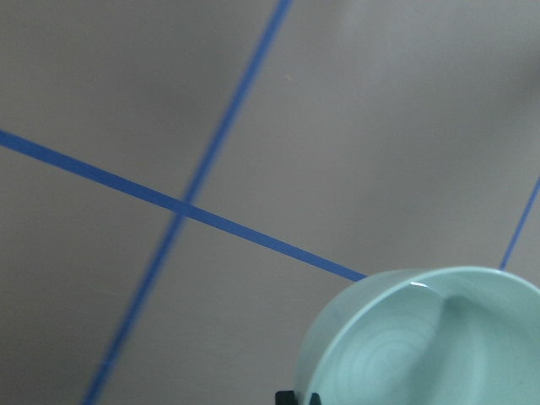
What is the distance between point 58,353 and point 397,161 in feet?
1.13

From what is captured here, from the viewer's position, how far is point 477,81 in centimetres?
40.9

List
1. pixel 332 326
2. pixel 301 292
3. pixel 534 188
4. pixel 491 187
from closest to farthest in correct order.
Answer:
pixel 332 326 → pixel 301 292 → pixel 491 187 → pixel 534 188

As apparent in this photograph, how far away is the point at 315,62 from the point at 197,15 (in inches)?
4.15

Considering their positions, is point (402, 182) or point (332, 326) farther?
point (402, 182)

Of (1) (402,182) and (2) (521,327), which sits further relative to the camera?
(1) (402,182)

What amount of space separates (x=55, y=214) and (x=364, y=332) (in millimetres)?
227

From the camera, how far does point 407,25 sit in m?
0.36

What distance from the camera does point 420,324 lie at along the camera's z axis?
8.06 inches

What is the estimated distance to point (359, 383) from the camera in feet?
0.66

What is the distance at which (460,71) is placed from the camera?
39.9 cm

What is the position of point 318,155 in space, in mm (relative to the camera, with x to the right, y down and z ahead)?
(44, -44, 355)

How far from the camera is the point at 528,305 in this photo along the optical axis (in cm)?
18.7

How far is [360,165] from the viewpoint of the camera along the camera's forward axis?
375 mm

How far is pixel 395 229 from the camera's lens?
0.41 metres

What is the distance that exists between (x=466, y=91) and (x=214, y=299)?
32.8 centimetres

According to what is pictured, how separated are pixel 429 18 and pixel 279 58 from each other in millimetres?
161

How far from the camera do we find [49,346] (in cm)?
29.9

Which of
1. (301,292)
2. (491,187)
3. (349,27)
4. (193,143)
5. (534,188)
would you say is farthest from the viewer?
(534,188)

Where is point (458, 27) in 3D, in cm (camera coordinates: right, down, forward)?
(18.7, -17.5, 38.7)

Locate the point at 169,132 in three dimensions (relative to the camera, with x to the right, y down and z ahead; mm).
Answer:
(-78, -55, 302)

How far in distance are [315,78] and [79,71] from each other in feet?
0.61

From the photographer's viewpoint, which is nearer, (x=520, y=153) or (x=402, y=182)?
(x=402, y=182)
